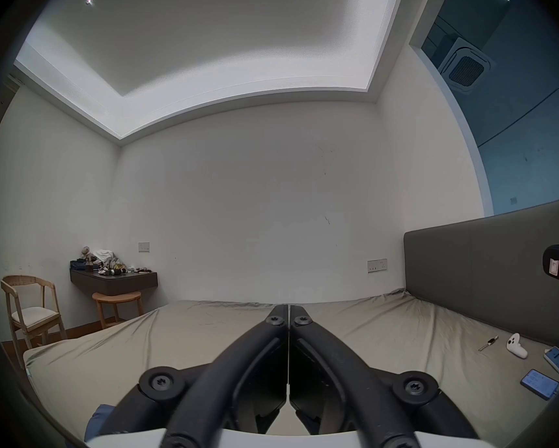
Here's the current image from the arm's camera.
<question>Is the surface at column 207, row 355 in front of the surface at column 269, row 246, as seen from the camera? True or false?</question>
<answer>true</answer>
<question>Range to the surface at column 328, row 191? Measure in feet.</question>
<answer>It's 4.7 feet away.</answer>
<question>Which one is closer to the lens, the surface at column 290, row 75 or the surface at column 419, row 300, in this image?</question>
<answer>The surface at column 419, row 300 is nearer the lens.</answer>
